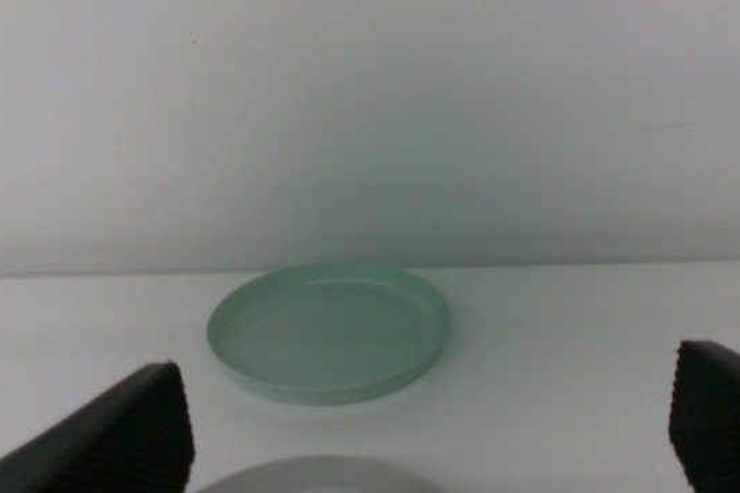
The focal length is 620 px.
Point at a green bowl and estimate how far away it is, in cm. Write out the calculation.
Position in the image: (329, 333)
Edges: (208, 334), (447, 334)
Size in the image = 447 - 208 = 239 px
Actual size ≈ 18.6 cm
Distance from the camera = focal length · actual size / size in the image = 620 · 18.6 / 239 = 48.3 cm
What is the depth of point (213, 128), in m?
0.610
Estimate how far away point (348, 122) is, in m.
0.612
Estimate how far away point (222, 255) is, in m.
0.666
